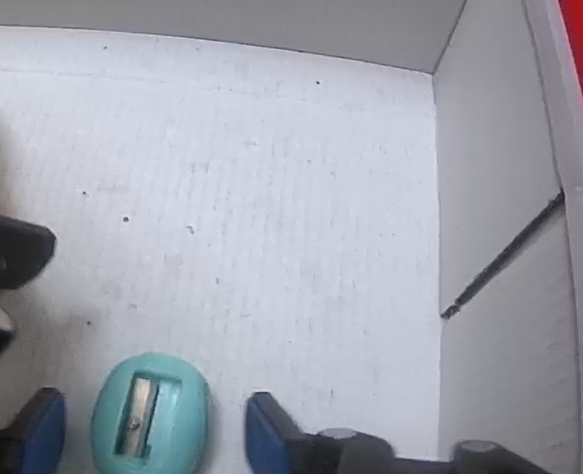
Where in the image do you see the box floor, and how far from the camera (in millimeters)? Not visible? Then just say "null". -> column 258, row 203, 214 millimeters
camera to the point at column 509, row 376 distance pls -> 148 millimeters
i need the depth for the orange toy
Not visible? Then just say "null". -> null
Locate the teal egg-shaped pencil sharpener and estimate the distance from the camera (millimeters). Not visible? Then just say "null". -> column 153, row 427, 159 millimeters
